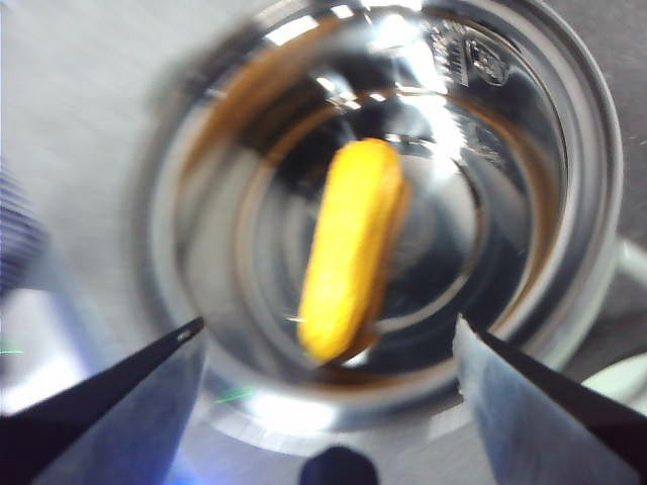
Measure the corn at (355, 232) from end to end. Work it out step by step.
Actual size ~ 12.5 cm
Opposite edges: (328, 359), (376, 139)
Size in the image = sqrt((376 - 328)**2 + (359 - 139)**2) = 225 px
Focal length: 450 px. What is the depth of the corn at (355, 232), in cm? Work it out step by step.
Distance from the camera = focal length * actual size / size in the image = 450 * 12.5 / 225 = 25.0 cm
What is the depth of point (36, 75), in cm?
52.2
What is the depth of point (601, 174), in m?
0.169
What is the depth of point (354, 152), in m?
0.255
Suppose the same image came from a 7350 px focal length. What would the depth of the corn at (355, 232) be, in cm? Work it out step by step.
Distance from the camera = focal length * actual size / size in the image = 7350 * 12.5 / 225 = 408.3 cm
